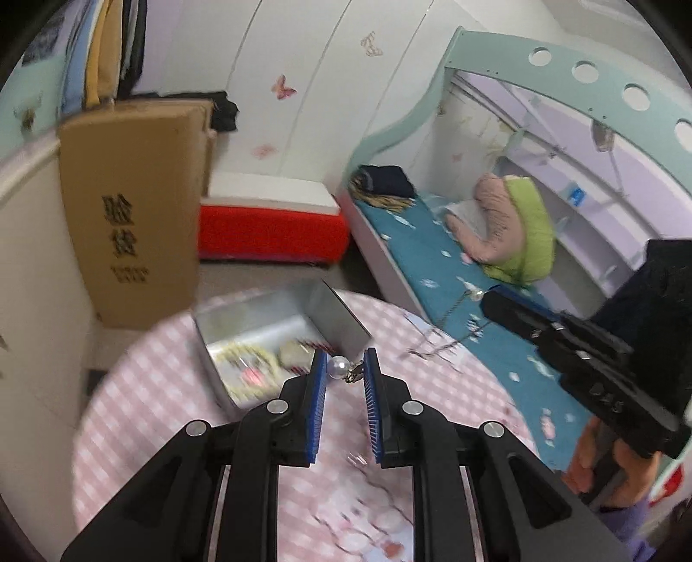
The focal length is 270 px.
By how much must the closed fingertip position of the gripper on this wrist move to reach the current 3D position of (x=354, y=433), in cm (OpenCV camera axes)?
(0.7, 11.0, 11.2)

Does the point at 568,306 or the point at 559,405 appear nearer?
the point at 559,405

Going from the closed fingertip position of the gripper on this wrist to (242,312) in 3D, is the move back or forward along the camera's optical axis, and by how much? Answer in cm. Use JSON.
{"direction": "forward", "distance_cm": 11.2}

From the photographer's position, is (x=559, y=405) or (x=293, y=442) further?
(x=559, y=405)

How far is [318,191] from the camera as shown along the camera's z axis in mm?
1375

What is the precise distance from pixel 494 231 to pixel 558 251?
1.972ft

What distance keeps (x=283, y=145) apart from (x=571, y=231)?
183.2 cm

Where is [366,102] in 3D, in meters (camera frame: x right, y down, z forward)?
(0.099, -1.015, 1.188)

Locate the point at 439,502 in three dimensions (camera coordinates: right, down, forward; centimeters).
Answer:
(2.1, 4.9, 4.5)

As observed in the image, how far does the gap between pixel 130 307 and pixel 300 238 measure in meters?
0.857

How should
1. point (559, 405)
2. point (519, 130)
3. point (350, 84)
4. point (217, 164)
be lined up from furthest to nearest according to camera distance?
point (519, 130) → point (217, 164) → point (350, 84) → point (559, 405)

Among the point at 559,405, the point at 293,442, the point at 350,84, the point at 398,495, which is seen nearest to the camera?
the point at 293,442

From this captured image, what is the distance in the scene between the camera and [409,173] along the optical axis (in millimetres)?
1616

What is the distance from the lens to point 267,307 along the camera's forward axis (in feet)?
0.864

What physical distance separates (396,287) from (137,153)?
1.012 meters

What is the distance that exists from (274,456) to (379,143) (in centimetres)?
160.2

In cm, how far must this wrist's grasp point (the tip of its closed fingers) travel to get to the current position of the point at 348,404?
15.9

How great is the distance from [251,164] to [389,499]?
149.0 cm

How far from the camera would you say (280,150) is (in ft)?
4.144

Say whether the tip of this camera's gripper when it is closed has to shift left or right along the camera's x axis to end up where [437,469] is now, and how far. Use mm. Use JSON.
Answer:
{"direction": "right", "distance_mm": 23}

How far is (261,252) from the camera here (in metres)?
1.278

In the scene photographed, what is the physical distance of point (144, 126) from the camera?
1.327 feet

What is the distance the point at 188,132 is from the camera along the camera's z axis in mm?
482

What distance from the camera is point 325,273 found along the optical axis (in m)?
1.526

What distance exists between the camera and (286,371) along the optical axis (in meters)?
0.264

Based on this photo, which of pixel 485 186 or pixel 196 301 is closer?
pixel 196 301

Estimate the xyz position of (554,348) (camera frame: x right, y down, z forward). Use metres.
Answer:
(0.101, 0.029, 0.099)
